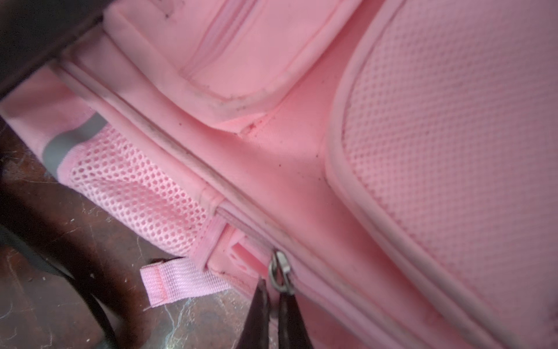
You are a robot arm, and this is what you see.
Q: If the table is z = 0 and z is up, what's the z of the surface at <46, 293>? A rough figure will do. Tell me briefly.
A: Its height is 0 millimetres.
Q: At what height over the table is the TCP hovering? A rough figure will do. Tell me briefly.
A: The tips are 26 millimetres up.
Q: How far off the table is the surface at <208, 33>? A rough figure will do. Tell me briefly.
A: It's 28 millimetres up.
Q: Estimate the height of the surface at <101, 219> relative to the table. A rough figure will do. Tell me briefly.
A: It's 0 millimetres up.
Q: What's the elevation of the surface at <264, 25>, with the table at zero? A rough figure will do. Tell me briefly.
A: It's 30 millimetres up.
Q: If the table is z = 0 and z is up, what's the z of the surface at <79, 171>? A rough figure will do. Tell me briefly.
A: Its height is 35 millimetres.
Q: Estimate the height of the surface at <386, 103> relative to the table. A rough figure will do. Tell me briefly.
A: Its height is 44 millimetres.
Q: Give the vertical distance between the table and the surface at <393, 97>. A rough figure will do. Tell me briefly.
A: It's 44 millimetres up.
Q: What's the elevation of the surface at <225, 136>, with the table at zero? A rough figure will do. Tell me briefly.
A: Its height is 28 millimetres.
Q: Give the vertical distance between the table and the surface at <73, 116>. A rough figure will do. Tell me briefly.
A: Its height is 31 millimetres.
